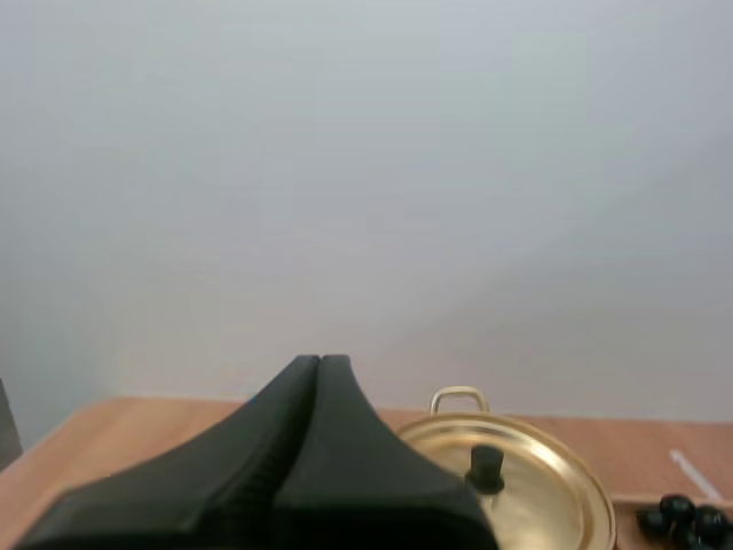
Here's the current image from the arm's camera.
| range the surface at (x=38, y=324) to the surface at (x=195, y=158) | 11.3 inches |
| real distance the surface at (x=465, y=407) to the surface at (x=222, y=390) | 11.6 inches |
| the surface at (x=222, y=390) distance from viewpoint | 21.4 inches |
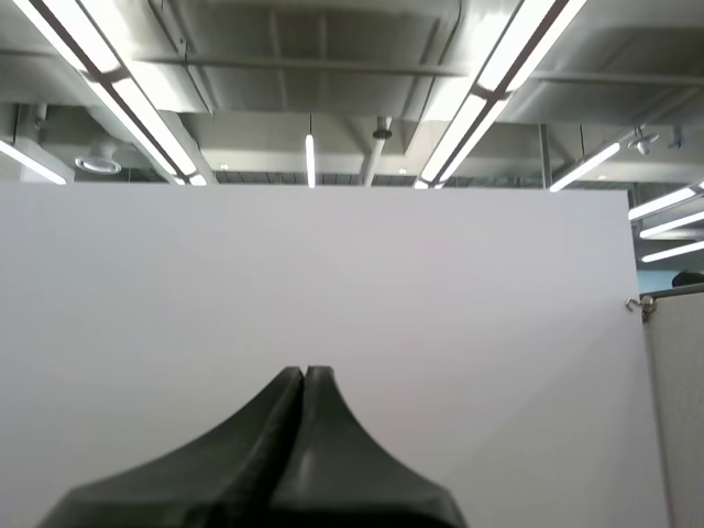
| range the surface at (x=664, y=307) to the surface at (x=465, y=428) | 12.0 inches |
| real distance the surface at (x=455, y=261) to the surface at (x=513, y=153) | 83.9 inches |
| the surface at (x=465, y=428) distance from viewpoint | 21.1 inches |
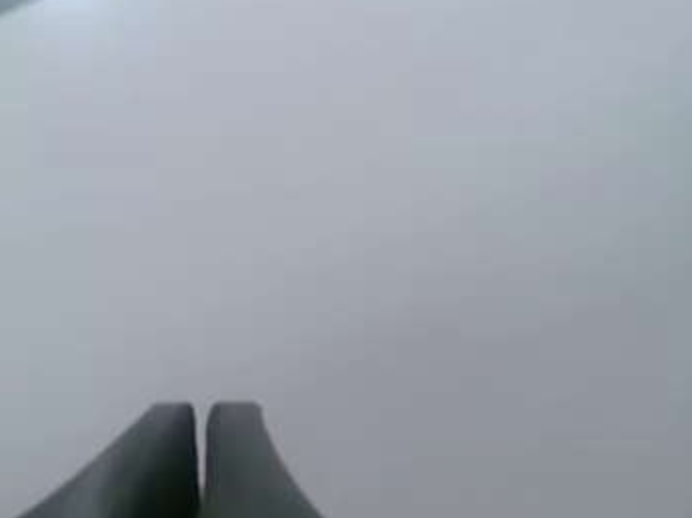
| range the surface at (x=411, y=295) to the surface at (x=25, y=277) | 8.8 inches |
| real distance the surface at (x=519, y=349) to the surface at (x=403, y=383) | 3.1 inches |
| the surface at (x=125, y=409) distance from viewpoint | 17.4 inches |
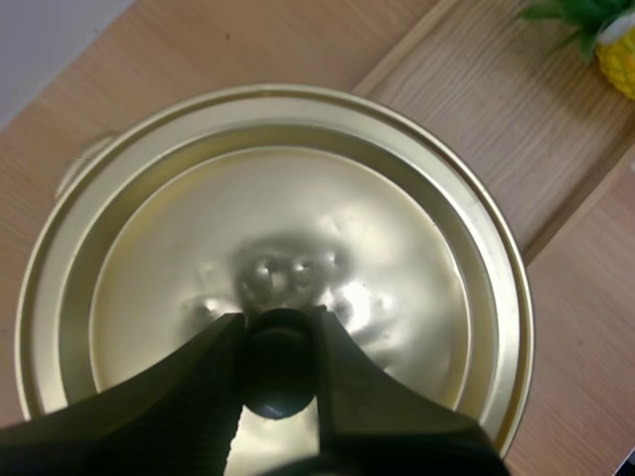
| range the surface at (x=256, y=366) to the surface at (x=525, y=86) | 10.0 inches |
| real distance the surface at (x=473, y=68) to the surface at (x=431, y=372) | 8.1 inches |
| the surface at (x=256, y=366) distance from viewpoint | 4.5 inches |
